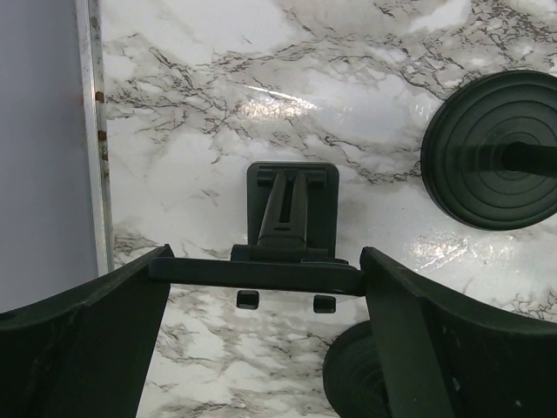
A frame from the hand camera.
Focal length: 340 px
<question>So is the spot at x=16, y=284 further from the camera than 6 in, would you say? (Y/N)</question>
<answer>Y.</answer>
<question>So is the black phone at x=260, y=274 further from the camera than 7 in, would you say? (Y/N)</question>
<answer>N.</answer>
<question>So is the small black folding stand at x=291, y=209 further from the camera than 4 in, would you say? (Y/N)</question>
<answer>Y.</answer>
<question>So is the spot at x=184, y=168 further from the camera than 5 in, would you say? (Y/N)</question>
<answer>Y.</answer>
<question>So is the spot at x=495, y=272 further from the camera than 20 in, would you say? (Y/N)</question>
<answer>N.</answer>
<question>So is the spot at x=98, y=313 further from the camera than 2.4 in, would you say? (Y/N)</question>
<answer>Y.</answer>
